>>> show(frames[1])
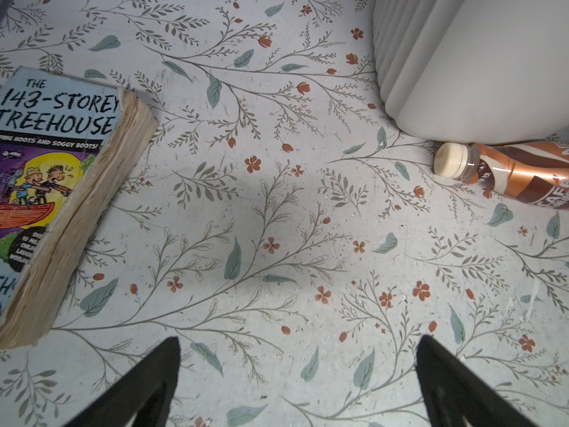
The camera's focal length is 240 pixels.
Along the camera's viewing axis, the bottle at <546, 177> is 7.9 inches out.
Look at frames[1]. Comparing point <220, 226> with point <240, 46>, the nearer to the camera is point <220, 226>.
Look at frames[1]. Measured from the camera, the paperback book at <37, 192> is 7.8 inches away.
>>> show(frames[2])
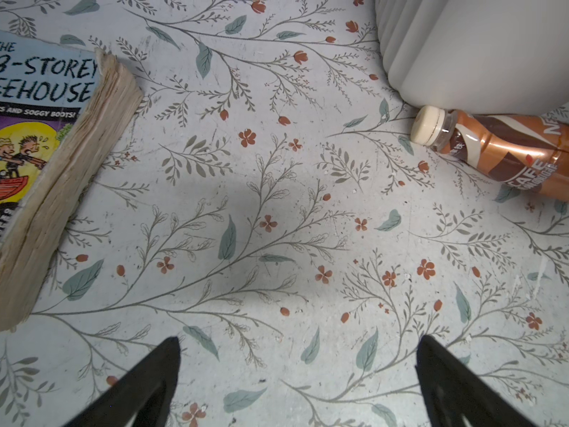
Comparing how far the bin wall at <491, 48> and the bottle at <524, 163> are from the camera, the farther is the bottle.
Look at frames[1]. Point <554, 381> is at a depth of 7.9 inches.
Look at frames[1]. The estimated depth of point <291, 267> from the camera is 8.6 inches.
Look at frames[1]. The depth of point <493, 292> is 8.6 inches.
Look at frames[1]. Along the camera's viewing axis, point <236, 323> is 8.1 inches out.
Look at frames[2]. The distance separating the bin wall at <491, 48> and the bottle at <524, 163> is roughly 3.8 inches.
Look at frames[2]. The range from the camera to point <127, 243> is 7.9 inches.
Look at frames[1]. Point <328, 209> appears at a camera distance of 9.2 inches.
